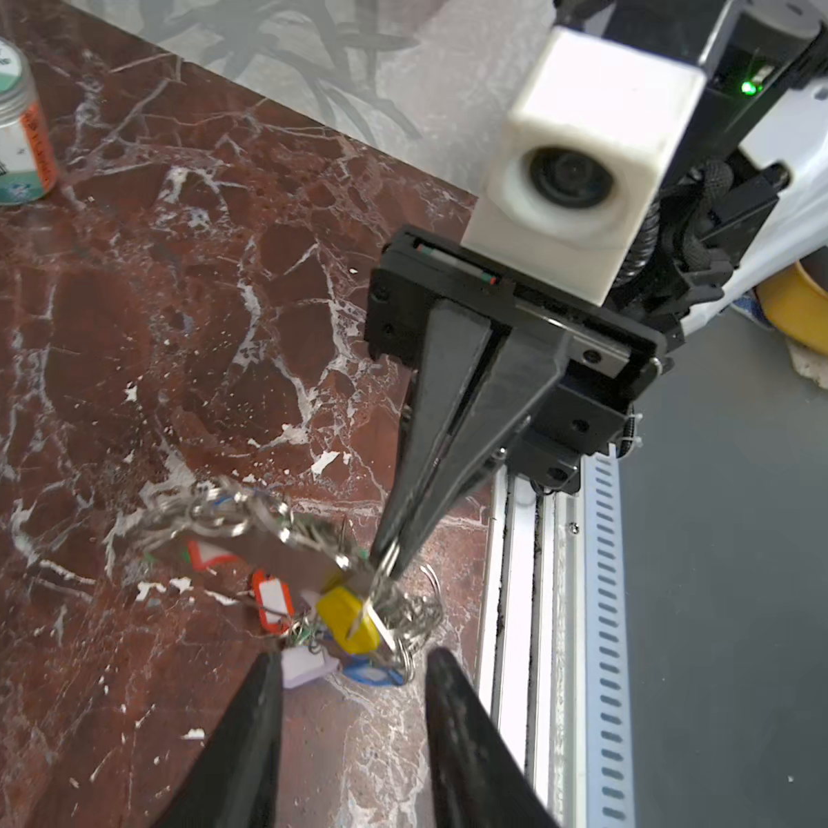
(1) What's the approach-axis offset to the yellow tag @ (337, 608) from the fingertips? Reply in plain English.
Solution: Estimated 32 millimeters.
(2) Q: lateral offset of the yellow tag @ (337, 608) from the end effector's fingertips. Reply in plain English.
Solution: It's 4 millimeters left.
